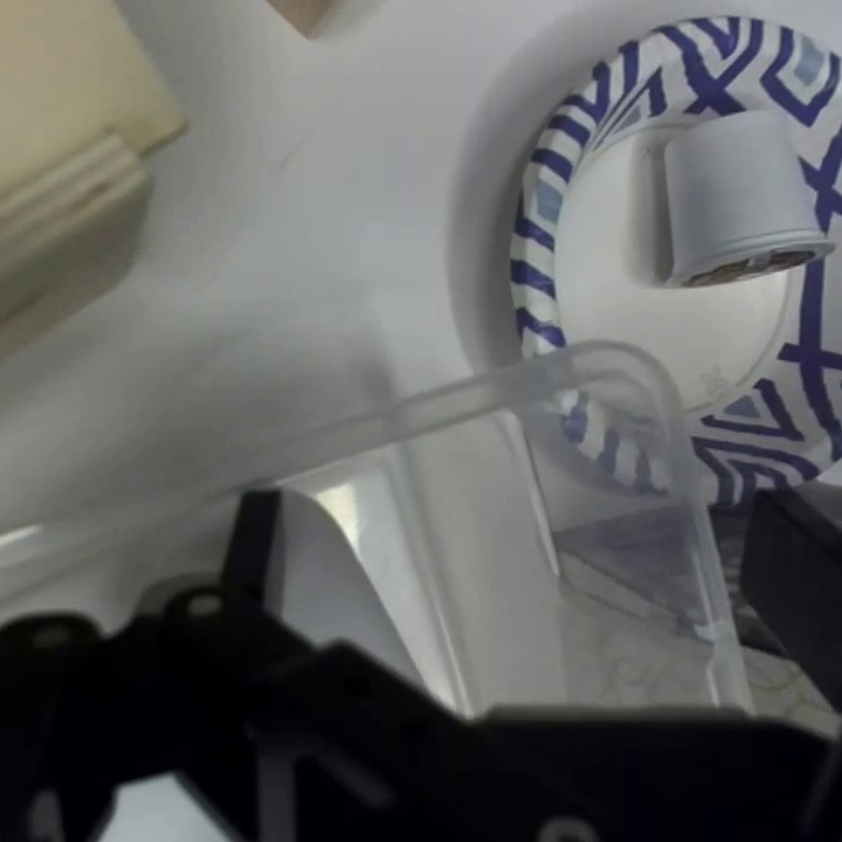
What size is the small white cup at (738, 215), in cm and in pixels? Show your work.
True span ≈ 5.1 cm
Opposite edges: (717, 118), (752, 276)
Span in pixels = √((752 - 717)² + (276 - 118)²) = 162 px
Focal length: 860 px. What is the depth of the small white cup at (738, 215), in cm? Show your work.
Depth = focal length × true span / span in pixels = 860 × 5.1 / 162 = 27.1 cm
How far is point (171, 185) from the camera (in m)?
0.255
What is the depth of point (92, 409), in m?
0.254
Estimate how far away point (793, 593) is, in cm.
14.1
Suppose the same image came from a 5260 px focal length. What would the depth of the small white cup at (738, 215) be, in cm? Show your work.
Depth = focal length × true span / span in pixels = 5260 × 5.1 / 162 = 165.6 cm
